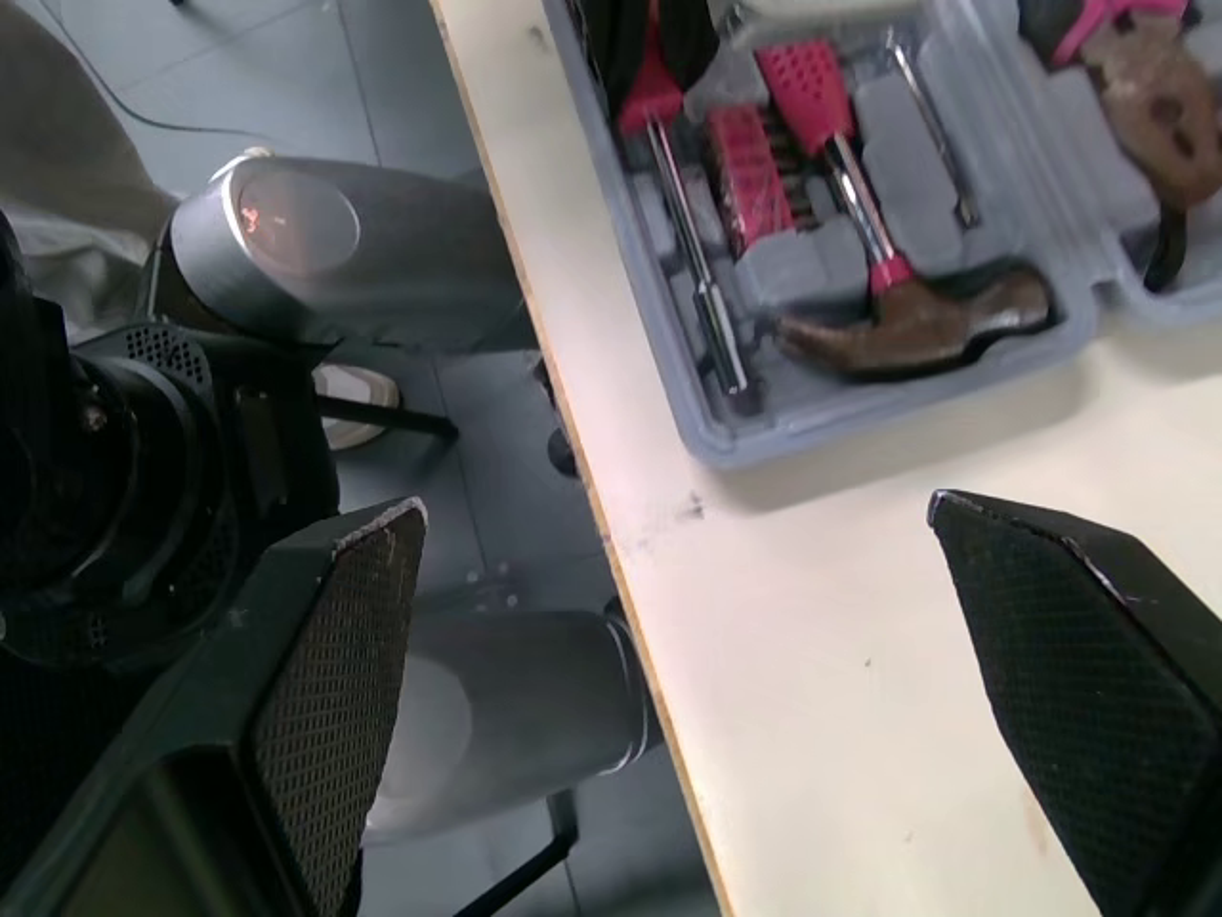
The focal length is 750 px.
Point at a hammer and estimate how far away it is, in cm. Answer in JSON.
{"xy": [923, 333], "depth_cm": 21.1}
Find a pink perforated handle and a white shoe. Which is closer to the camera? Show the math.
Pink perforated handle: at (804, 75), depth: about 22.9 cm
White shoe: at (350, 383), depth: about 97.9 cm
Compare the depths: 22.9 < 97.9
Closer to the camera: pink perforated handle
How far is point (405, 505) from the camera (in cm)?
9.9
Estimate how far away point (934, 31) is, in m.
0.228
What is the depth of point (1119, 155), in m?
0.212
